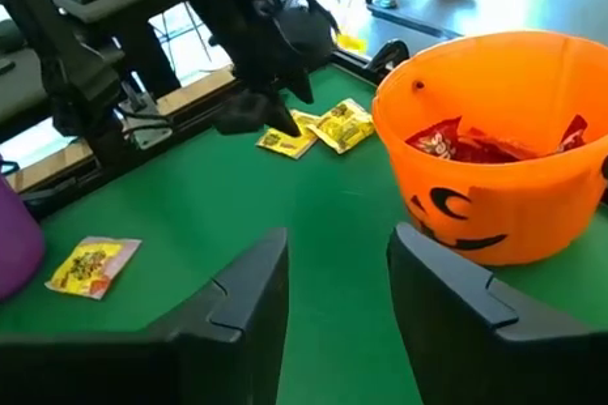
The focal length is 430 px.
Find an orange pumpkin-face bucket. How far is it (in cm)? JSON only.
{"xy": [514, 80], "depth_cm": 37.2}
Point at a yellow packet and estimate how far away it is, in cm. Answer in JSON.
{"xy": [343, 126], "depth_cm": 54.1}
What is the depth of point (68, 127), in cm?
55.0
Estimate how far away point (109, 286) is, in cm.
45.1
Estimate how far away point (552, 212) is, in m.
0.28
